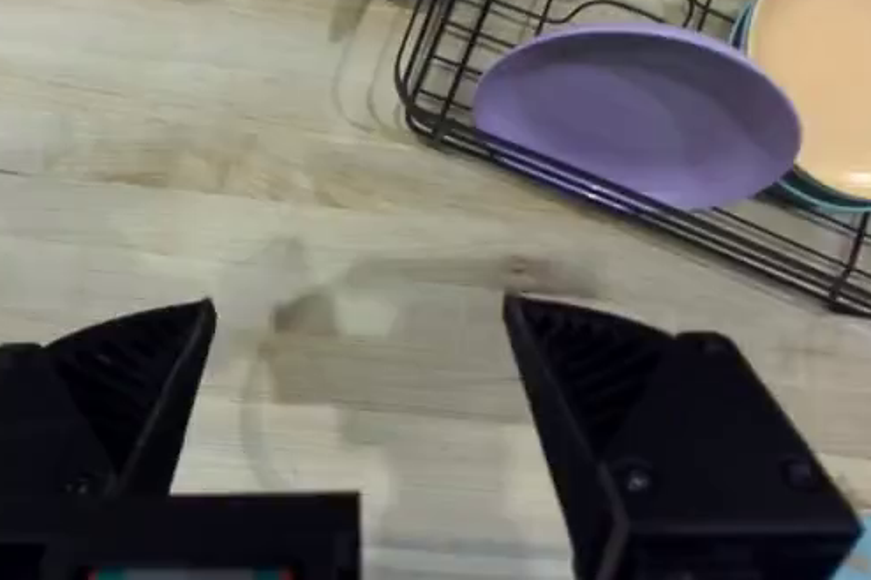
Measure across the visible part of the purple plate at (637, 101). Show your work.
Actual size ≈ 16.1 cm
Opposite edges: (513, 51), (793, 161)
Apparent size = √((793 − 513)² + (161 − 51)²) = 301 px
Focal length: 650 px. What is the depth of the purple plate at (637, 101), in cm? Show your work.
Distance = focal length × actual size / apparent size = 650 × 16.1 / 301 = 34.8 cm
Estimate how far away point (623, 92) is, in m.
0.366
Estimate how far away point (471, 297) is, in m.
0.450
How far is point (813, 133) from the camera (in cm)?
42.3
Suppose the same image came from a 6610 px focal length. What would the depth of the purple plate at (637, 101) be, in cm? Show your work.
Distance = focal length × actual size / apparent size = 6610 × 16.1 / 301 = 353.6 cm
